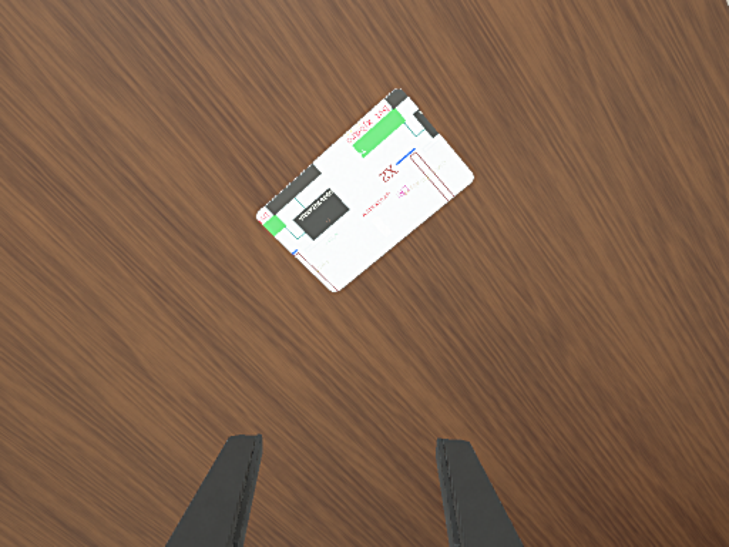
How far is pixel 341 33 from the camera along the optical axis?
25.9 cm

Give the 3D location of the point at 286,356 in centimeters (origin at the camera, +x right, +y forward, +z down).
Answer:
(-3.9, 32.4, 4.2)

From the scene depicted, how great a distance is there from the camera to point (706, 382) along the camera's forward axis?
34.5 cm

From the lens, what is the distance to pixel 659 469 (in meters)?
0.370

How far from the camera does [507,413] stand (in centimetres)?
34.7

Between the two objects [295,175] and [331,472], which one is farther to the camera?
[331,472]

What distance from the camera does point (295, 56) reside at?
0.859ft

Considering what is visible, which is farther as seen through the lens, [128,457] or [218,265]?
[128,457]

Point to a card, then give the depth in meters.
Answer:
(366, 191), 0.288 meters

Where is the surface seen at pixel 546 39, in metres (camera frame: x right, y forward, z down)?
(0.075, 0.264, -0.096)

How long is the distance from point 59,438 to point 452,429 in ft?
0.686

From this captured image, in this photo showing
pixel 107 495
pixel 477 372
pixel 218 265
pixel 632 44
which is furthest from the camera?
pixel 107 495

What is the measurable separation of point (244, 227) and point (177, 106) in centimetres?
5.9

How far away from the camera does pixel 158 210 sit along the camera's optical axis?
28.7 cm

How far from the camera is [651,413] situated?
0.352 meters

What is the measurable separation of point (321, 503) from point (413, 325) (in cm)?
12.6

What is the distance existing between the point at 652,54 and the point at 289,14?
15.2 cm

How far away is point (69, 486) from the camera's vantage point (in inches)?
13.89
